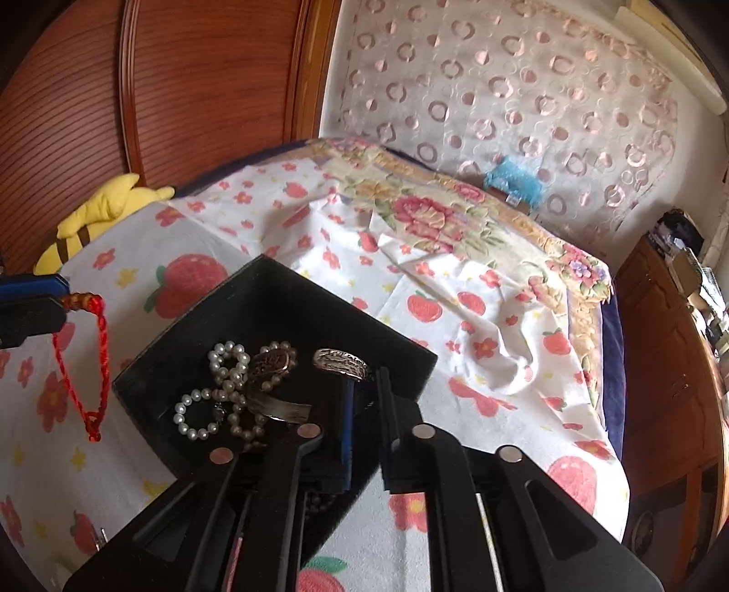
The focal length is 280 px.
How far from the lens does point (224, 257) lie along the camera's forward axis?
244 millimetres

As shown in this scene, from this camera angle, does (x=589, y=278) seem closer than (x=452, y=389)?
No

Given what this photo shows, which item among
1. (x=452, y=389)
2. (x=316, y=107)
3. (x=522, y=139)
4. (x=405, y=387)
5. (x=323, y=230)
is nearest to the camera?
(x=405, y=387)

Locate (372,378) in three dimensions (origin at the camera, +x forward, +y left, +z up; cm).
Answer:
(11.6, -0.4, -3.0)

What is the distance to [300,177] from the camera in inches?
33.34

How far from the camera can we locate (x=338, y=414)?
0.088 meters

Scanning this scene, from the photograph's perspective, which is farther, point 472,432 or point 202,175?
point 202,175

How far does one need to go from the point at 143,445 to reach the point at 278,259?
0.460 metres

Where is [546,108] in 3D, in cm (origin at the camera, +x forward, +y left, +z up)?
(107.9, -109.1, 118.0)

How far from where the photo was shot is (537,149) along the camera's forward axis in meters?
1.297

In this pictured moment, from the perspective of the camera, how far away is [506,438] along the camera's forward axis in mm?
173

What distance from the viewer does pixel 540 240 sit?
93.6 cm

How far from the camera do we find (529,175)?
4.637ft

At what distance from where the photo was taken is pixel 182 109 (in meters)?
0.562

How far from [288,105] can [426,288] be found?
97.8 cm

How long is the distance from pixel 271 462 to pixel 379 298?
0.529 metres

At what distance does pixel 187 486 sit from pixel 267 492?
0.076ft

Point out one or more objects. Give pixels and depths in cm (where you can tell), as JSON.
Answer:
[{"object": "silver cuff bangle", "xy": [340, 362]}, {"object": "box", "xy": [292, 301], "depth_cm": 17.4}, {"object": "bracelet", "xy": [98, 360]}]
